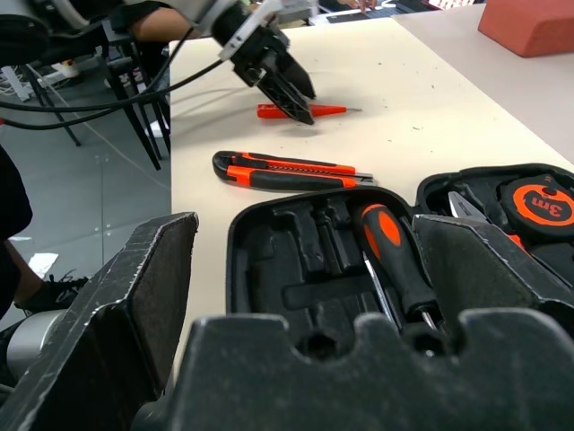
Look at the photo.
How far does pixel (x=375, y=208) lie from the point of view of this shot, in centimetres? Pixel (x=375, y=208) sits about 26.7 centimetres away.
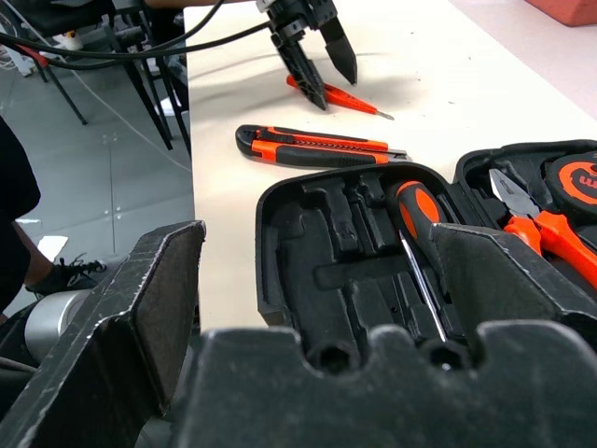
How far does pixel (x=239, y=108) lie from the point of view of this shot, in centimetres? Pixel (x=239, y=108) sits about 38.2 centimetres away.
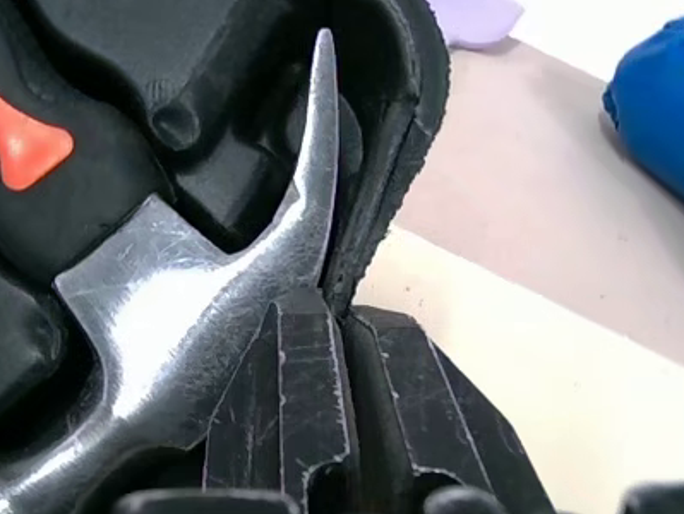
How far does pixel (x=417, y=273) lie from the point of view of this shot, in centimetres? Pixel (x=417, y=273) sits about 24.5 centimetres away.
